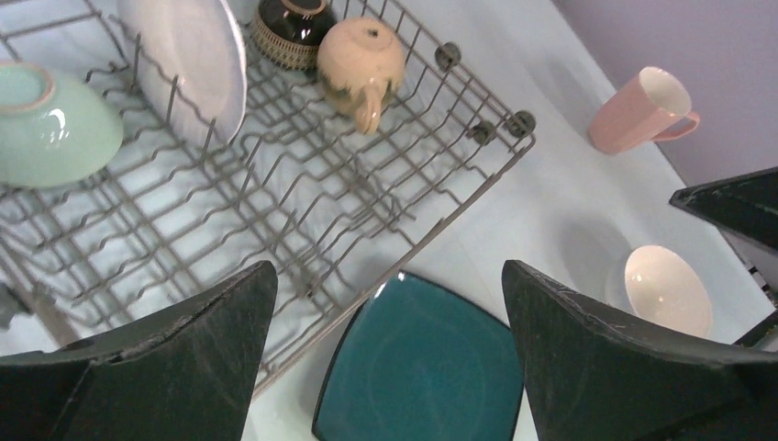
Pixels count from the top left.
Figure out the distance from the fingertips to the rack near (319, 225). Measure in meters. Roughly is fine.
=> About 0.28 m
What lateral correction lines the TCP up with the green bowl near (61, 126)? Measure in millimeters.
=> 279 mm to the left
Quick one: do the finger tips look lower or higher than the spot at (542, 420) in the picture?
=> Higher
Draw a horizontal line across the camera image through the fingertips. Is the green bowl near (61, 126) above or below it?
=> Above
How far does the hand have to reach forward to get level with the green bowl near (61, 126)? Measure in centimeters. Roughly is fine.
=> About 19 cm
